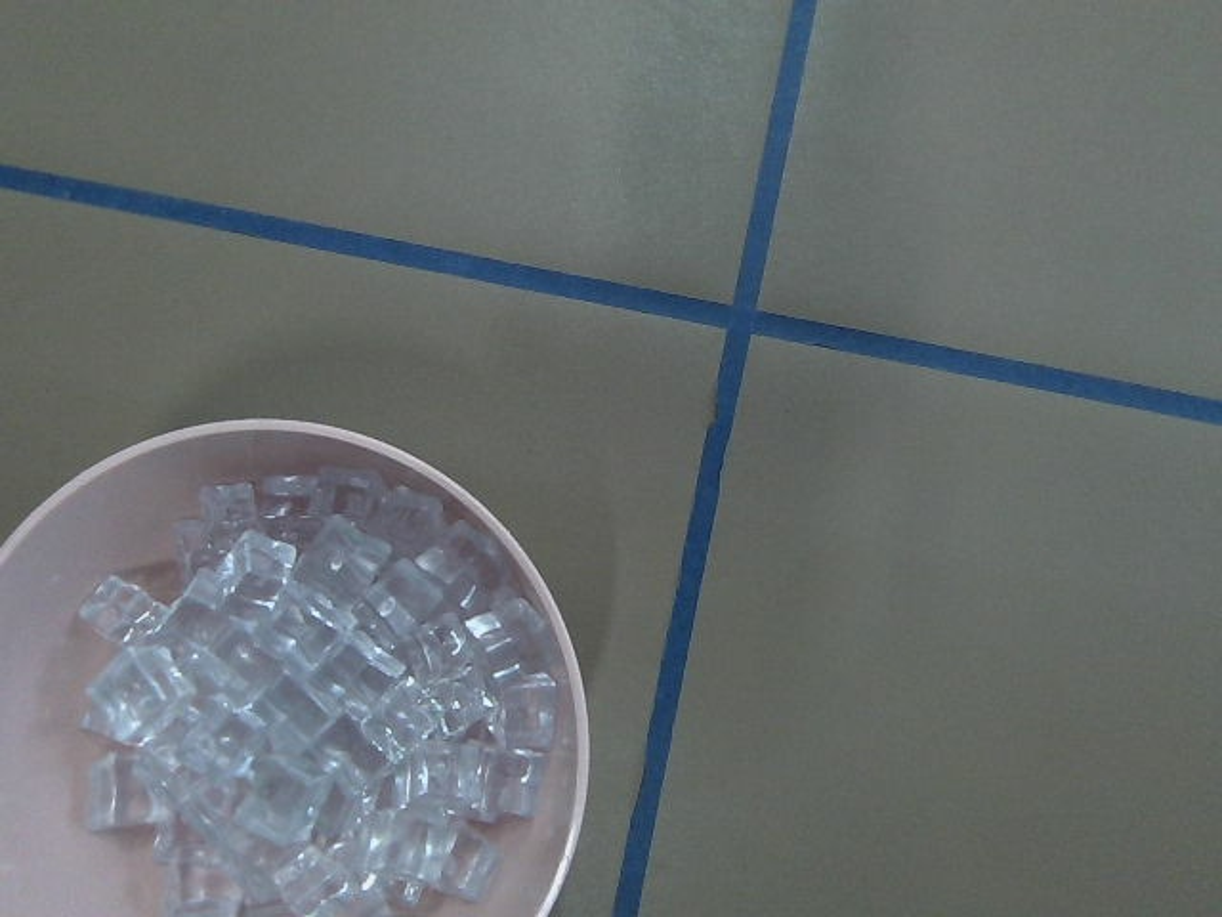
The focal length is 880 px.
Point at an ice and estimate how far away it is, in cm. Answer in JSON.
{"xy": [121, 610], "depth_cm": 31.5}
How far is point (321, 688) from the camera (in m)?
0.30
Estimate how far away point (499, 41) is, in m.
0.37
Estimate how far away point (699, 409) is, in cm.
36.5
